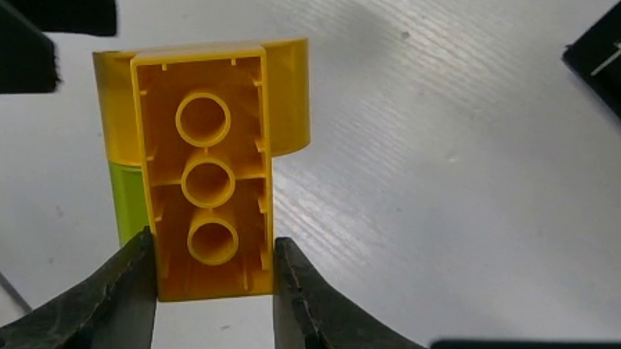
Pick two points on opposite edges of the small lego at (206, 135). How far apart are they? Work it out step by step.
Real span ≈ 6.4 cm
Edge pixels: (200, 47), (217, 297)
Span in pixels = sqrt((217 - 200)^2 + (297 - 47)^2) = 251 px
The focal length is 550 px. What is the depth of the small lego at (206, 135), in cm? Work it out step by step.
Depth = focal length * real span / span in pixels = 550 * 6.4 / 251 = 14.0 cm
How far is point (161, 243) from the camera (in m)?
0.139
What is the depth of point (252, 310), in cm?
34.4
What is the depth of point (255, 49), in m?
0.132
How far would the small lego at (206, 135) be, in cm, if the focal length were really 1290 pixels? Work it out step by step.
Depth = focal length * real span / span in pixels = 1290 * 6.4 / 251 = 32.9 cm
